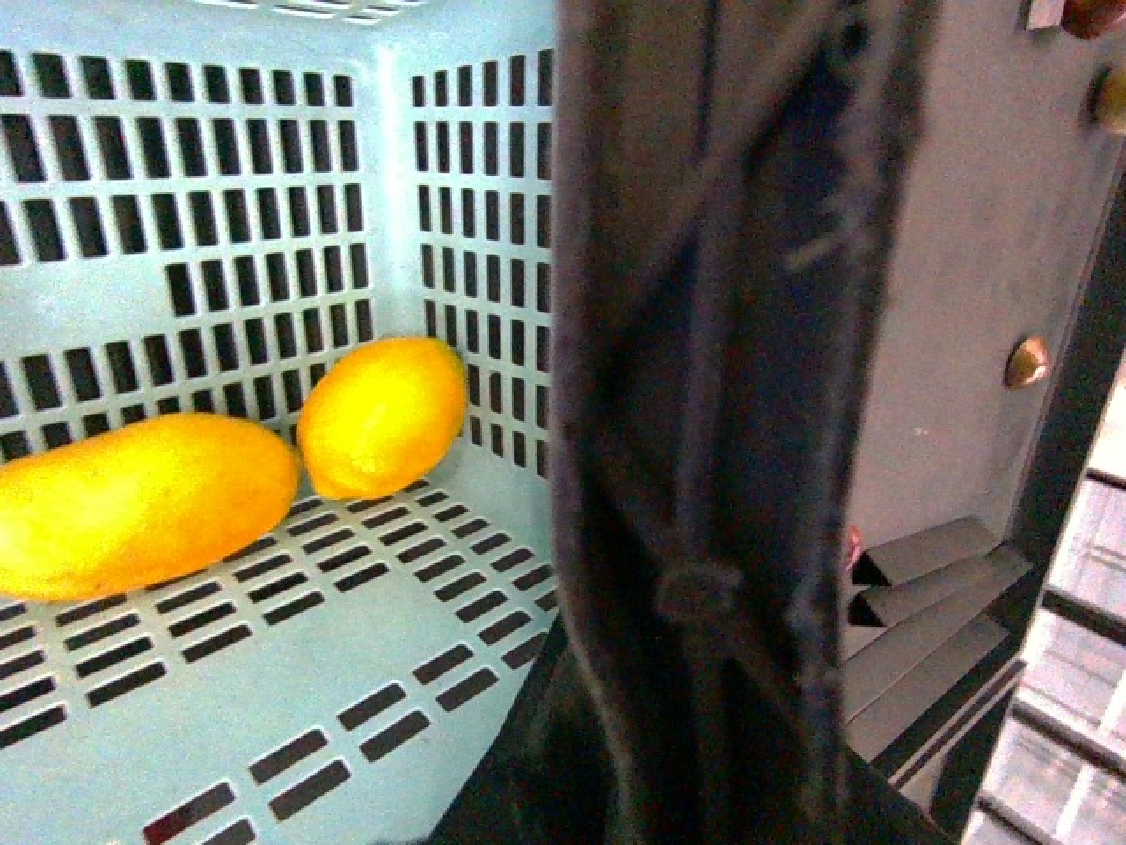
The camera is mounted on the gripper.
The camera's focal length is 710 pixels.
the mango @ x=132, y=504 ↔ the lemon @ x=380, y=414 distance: 9.4 cm
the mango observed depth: 24.0 cm
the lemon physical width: 7.2 cm
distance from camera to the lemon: 29.0 cm
